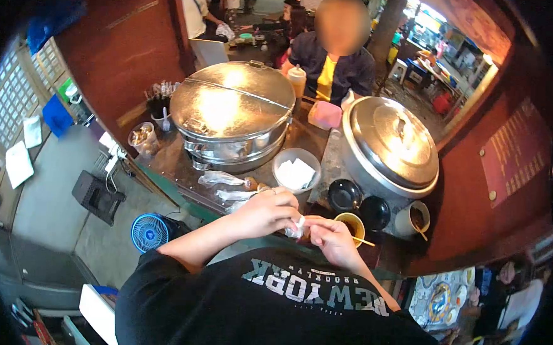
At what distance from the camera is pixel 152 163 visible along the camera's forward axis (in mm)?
632

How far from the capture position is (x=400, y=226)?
568 mm

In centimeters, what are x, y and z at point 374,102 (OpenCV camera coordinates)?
(35.6, -26.1, 60.5)

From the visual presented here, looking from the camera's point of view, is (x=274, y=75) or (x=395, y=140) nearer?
(x=395, y=140)

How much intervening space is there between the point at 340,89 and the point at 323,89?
0.284ft

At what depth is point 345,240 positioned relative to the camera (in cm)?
33.0

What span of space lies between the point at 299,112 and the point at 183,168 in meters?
0.521

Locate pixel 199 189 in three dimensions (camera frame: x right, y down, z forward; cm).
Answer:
(-25.3, 5.6, 60.0)

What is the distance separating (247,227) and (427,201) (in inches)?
26.52

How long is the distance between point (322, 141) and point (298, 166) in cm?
51.0

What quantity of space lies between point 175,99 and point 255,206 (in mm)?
438

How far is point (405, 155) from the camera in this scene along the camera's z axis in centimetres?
48.7

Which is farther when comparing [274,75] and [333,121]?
[333,121]

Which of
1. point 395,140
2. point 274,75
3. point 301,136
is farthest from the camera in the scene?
point 301,136

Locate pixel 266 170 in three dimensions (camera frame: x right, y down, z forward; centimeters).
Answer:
(-3.4, -0.6, 67.1)

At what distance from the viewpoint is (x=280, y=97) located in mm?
555

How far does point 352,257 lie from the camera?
0.322m

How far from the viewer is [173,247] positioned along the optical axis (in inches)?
12.16

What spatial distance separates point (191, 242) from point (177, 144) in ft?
1.668

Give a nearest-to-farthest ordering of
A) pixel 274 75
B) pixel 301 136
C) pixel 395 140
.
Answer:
pixel 395 140 < pixel 274 75 < pixel 301 136

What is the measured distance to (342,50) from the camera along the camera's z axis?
2.416 ft

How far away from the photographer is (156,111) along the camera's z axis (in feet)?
2.072
